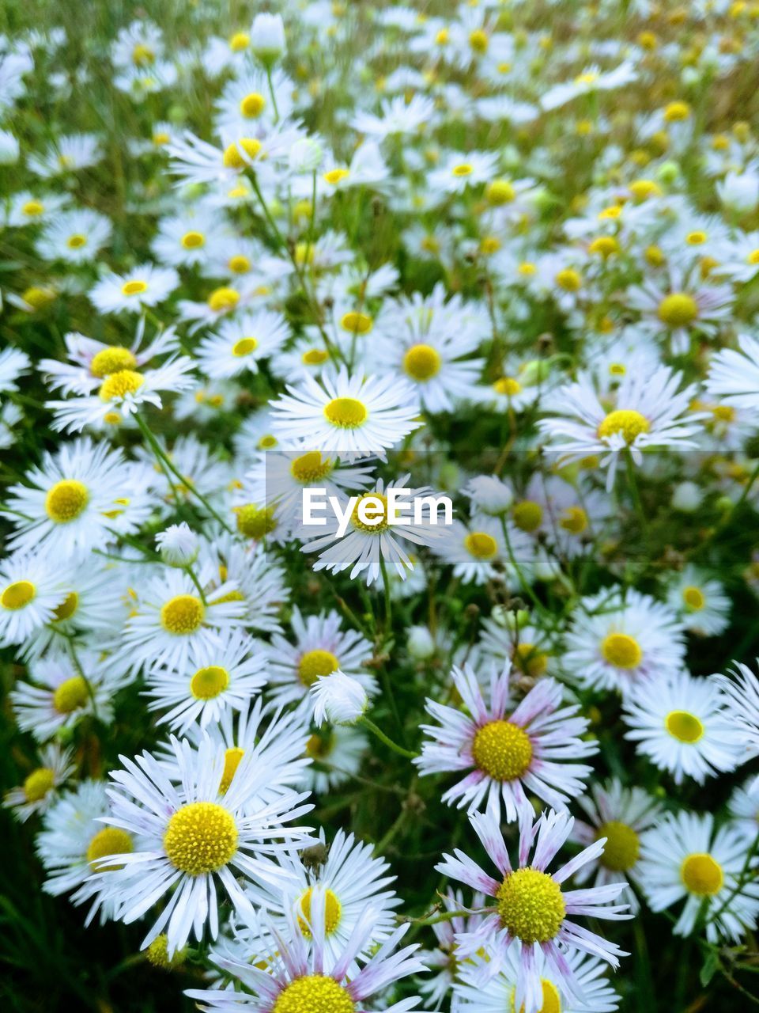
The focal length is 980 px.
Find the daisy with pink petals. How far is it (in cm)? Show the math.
Location: (507, 747)
Edges: (422, 728), (592, 755)
Apparent size = √((592 − 422)² + (755 − 728)²) = 172 px
Real size ≈ 2.2 cm
Distance from the camera = focal length × real size ÷ apparent size = 980 × 2.2 ÷ 172 = 12.5 cm
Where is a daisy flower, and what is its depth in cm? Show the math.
Location: (194, 840)
Edges: (116, 915), (266, 767)
Apparent size = √((266 − 116)² + (915 − 767)²) = 211 px
Real size ≈ 2.3 cm
Distance from the camera = focal length × real size ÷ apparent size = 980 × 2.3 ÷ 211 = 10.7 cm
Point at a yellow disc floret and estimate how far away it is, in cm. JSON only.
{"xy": [530, 905], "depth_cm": 10.2}
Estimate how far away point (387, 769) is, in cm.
15.3
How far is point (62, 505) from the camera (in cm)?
15.5
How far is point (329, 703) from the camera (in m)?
0.110
